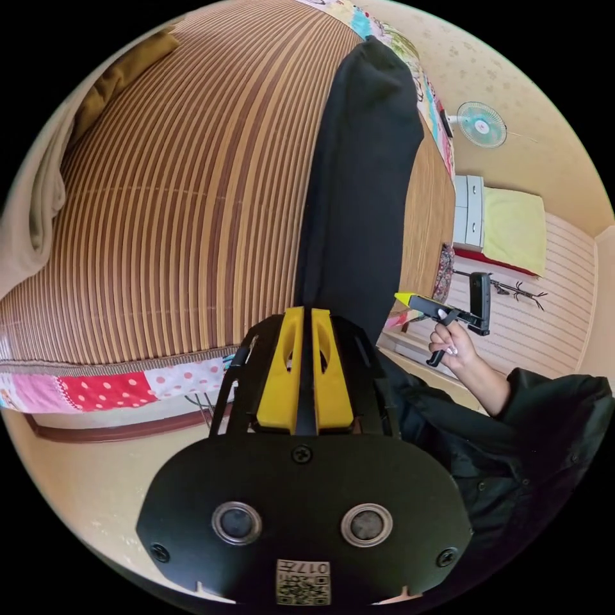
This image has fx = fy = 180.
What's the camera depth reading for the striped bamboo mat at (179, 211)? 0.130 m
Estimate depth: the spot at (458, 220). 1.640 m
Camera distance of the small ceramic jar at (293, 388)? No small ceramic jar in view, so I can't say.
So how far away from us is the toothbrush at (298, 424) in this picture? I can't see the toothbrush here.
